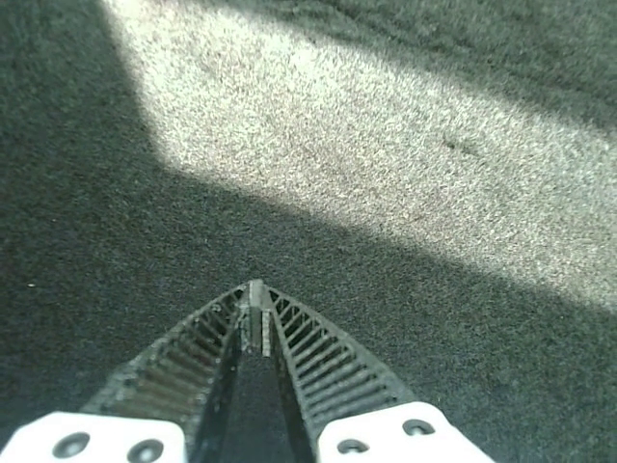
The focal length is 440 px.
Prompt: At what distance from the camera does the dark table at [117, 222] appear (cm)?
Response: 15.9

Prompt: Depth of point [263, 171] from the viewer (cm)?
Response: 16.0

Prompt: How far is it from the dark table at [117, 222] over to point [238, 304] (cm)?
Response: 6.8

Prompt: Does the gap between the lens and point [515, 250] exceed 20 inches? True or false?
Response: false

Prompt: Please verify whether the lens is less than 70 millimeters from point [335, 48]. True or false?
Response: false

